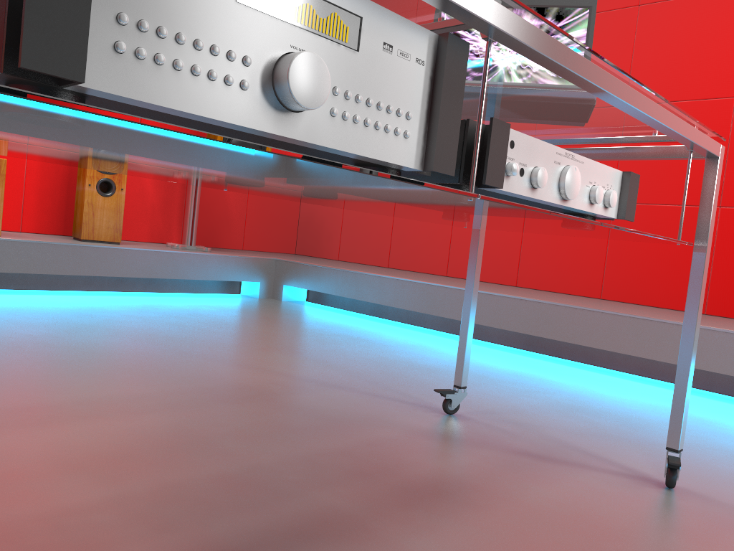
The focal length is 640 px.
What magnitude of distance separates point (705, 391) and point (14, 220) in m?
3.52

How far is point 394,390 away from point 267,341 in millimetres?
732

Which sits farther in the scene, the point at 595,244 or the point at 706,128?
the point at 595,244

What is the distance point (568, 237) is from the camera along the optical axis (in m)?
3.43

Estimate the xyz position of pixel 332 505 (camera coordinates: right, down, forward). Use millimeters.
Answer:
(-54, 360, 997)

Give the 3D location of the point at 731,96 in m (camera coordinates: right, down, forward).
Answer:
(1.67, -0.82, 2.91)

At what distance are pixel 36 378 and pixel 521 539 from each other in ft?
3.92

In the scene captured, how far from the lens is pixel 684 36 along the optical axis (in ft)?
10.0

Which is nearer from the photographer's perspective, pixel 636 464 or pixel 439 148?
pixel 439 148

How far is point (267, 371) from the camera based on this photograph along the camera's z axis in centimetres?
188

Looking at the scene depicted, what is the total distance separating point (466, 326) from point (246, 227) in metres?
3.30

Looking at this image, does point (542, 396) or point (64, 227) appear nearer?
point (542, 396)

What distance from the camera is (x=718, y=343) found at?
218 centimetres

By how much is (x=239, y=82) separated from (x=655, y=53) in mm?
3205

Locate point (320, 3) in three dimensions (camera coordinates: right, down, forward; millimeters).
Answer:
(-40, -232, 543)

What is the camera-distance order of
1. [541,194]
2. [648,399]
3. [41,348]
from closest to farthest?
[541,194] < [41,348] < [648,399]

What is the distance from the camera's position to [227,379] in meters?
1.73

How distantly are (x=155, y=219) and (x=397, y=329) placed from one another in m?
1.95

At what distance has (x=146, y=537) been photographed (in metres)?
0.83

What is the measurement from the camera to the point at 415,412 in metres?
1.61

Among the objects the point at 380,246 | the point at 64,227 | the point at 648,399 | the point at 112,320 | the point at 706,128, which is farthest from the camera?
the point at 380,246

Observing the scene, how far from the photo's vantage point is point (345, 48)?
570 millimetres

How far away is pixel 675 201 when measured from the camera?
10.0 feet
